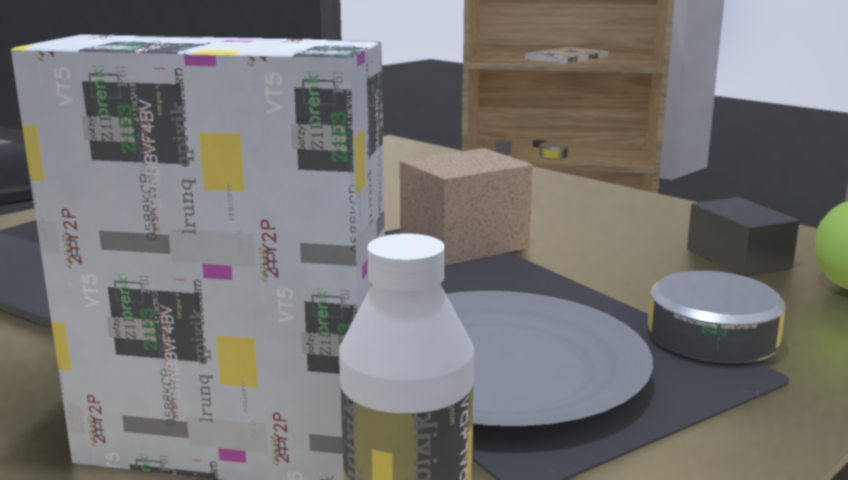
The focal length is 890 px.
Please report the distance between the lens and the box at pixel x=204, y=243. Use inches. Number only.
16.0
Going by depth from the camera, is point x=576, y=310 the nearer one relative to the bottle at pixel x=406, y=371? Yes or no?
no
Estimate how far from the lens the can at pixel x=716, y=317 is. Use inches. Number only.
21.8
